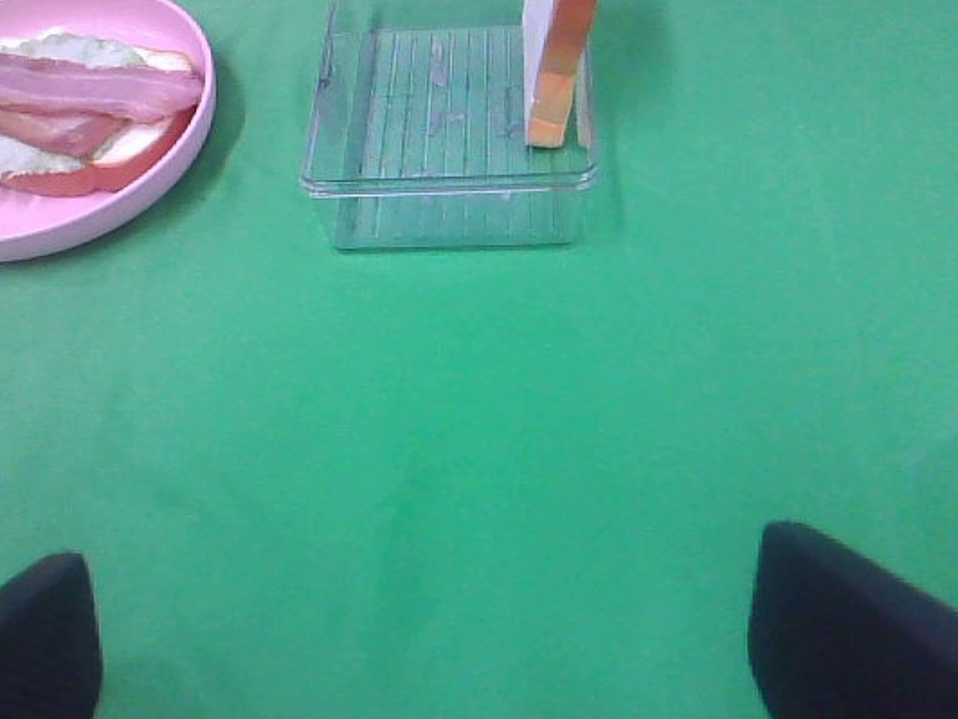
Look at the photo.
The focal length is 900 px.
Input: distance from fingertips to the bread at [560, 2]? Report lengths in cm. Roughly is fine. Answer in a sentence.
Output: I estimate 34 centimeters.
